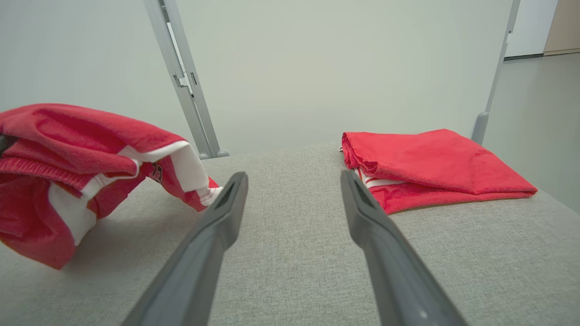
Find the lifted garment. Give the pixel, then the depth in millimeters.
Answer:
(78, 151), 171 millimeters

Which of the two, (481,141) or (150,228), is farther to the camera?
(481,141)

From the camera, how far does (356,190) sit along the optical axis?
9.4cm

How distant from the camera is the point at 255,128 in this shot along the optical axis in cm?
77.9

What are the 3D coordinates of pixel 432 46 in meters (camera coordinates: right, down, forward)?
(0.428, -0.352, 0.689)

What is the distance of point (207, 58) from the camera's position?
2.168ft

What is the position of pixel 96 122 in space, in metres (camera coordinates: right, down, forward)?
(-0.157, -0.033, 0.181)

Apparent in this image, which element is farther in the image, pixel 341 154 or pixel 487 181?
pixel 341 154

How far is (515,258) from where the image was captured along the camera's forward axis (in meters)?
0.213

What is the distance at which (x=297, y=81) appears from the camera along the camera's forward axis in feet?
2.339

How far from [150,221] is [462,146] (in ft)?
1.512

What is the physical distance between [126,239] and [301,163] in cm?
27.2

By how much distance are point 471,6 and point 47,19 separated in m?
1.181

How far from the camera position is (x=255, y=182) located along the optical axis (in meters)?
0.363

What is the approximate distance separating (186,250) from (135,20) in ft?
2.542

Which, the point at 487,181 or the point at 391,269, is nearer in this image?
the point at 391,269

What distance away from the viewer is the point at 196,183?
0.238m

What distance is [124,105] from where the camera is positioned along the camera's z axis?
2.320ft
